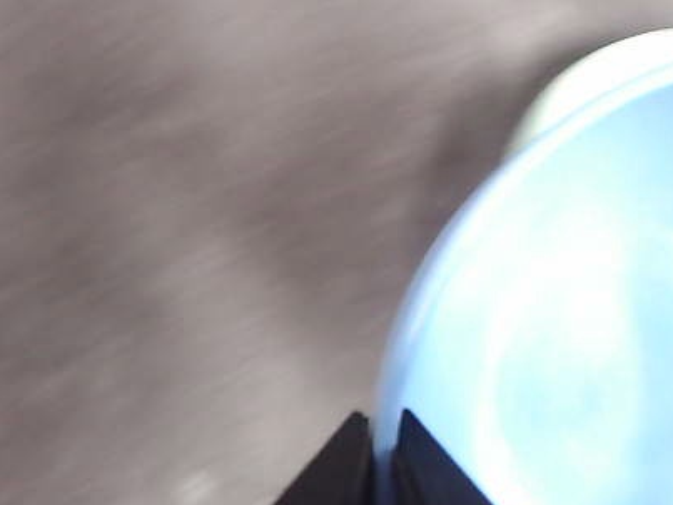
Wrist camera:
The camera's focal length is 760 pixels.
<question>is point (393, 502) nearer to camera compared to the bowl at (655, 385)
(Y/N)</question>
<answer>Y.</answer>
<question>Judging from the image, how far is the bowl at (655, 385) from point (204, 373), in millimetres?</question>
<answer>Close to 166 mm.</answer>
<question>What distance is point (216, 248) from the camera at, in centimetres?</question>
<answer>I'd estimate 29.3 cm.</answer>
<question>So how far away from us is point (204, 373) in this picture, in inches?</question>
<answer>11.0 in or so.</answer>
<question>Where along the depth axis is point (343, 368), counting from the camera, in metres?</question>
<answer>About 0.288 m from the camera.</answer>
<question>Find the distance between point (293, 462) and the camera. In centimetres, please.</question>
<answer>It's about 27.6 cm away.</answer>
